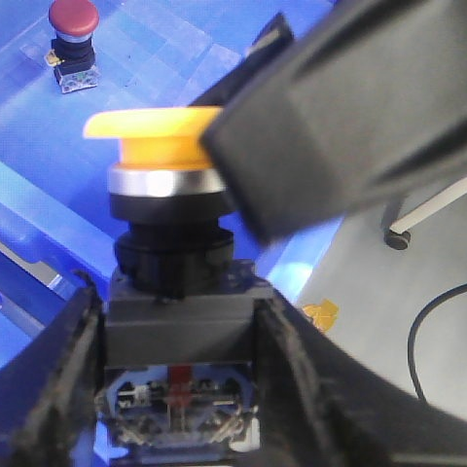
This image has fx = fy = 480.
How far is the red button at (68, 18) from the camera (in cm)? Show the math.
Actual span ~ 3.9 cm
Edges: (49, 18), (98, 18)
Apparent span = 98 - 49 = 49 px
Depth = focal length * actual span / apparent span = 480 * 3.9 / 49 = 38.2 cm
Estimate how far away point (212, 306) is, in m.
0.11
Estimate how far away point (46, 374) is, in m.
0.08
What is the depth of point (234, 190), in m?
0.10
